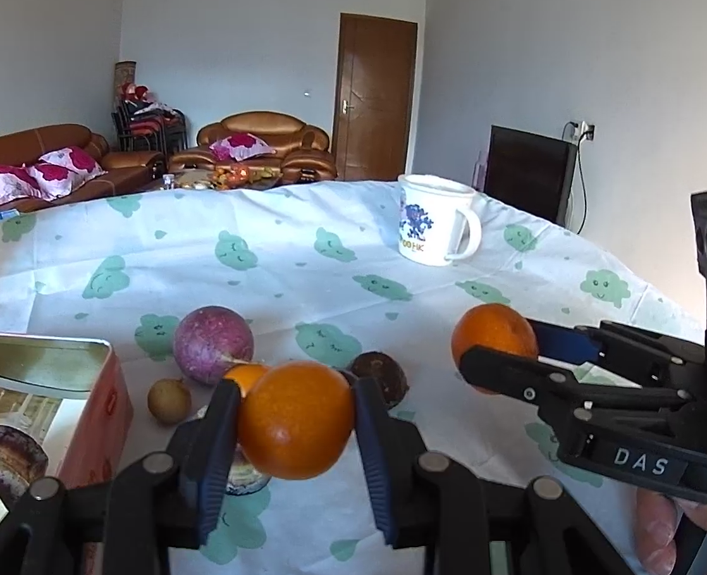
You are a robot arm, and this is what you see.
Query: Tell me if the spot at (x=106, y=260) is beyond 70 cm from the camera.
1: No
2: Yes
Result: 1
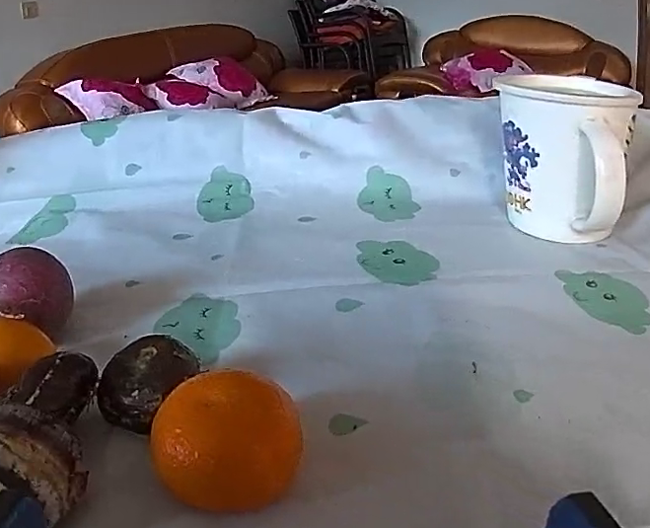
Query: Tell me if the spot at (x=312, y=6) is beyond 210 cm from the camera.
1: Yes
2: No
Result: 1
